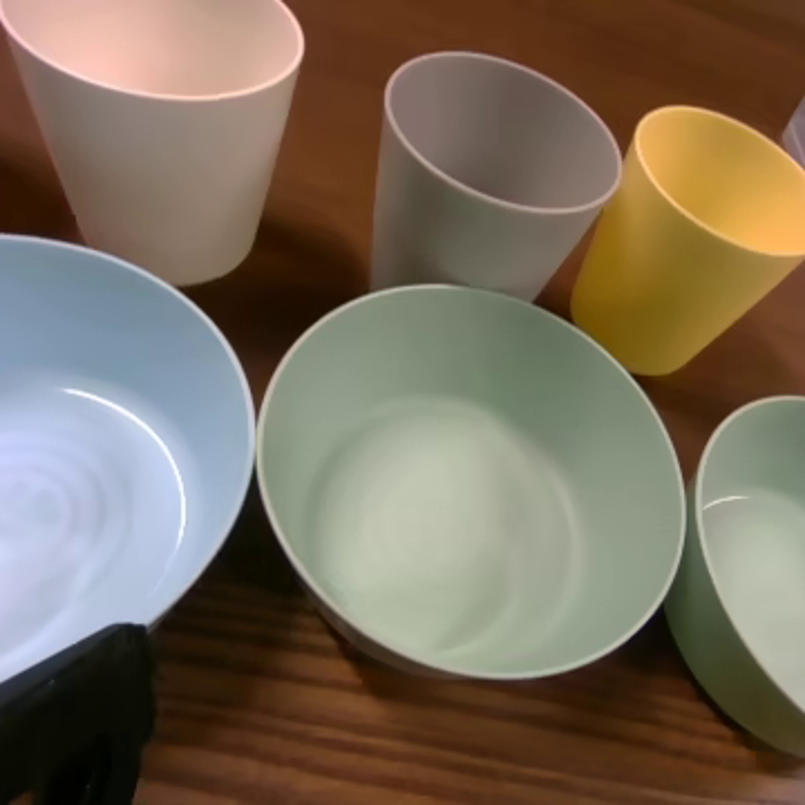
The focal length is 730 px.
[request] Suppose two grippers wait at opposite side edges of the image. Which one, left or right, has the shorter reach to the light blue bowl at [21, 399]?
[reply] Left.
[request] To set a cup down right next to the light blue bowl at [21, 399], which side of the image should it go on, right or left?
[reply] Left.
